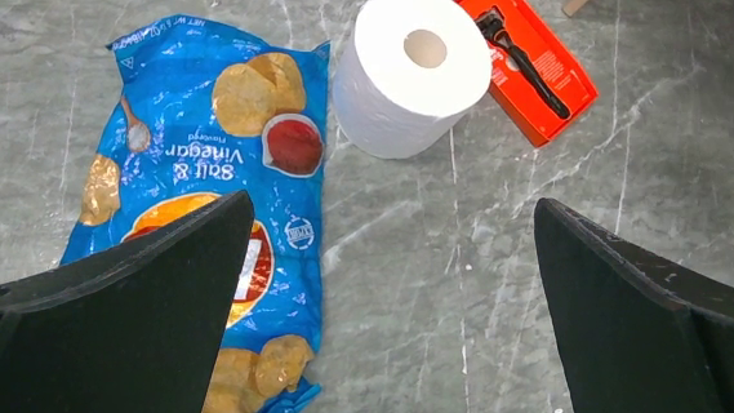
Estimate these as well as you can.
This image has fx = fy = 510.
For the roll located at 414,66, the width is 14.2 cm.
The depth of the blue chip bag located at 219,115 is 37.7 cm.
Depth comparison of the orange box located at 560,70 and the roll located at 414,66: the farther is the orange box.
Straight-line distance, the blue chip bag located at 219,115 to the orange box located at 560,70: 34.8 cm.
